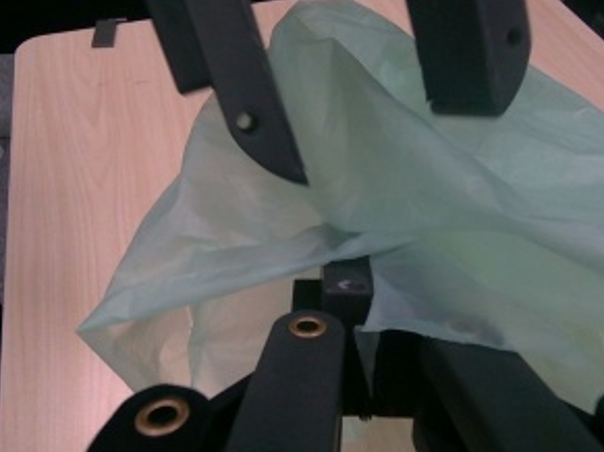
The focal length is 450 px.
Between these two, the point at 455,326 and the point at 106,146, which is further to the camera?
the point at 106,146

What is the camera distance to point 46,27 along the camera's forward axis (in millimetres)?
1121

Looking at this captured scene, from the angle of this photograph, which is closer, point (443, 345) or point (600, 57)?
point (443, 345)

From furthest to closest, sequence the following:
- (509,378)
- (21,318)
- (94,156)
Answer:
(94,156)
(21,318)
(509,378)

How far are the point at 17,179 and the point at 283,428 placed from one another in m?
0.390

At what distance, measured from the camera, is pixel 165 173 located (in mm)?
371

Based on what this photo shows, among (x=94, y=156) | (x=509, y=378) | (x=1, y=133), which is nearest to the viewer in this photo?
(x=509, y=378)

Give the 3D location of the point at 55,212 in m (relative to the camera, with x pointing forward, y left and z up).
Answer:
(0.348, 0.189, 0.010)

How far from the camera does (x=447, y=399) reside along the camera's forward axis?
6.3 centimetres

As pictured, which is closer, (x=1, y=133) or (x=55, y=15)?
(x=55, y=15)

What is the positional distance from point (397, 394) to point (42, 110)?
1.425 feet

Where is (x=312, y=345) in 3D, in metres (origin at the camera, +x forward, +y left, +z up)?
(0.069, -0.002, -0.018)

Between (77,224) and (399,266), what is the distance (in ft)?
1.019

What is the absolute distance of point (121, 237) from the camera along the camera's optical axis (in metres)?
0.337

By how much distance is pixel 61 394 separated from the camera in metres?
0.275

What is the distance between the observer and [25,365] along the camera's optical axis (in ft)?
0.934

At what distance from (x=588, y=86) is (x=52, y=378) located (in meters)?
0.524

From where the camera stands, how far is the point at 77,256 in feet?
1.074

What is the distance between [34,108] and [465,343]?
0.449 m

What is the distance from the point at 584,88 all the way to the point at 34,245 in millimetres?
511

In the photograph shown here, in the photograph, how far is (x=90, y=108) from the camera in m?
0.410

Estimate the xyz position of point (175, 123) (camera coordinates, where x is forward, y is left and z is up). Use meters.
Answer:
(0.402, 0.112, 0.091)

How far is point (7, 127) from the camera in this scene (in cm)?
129.3
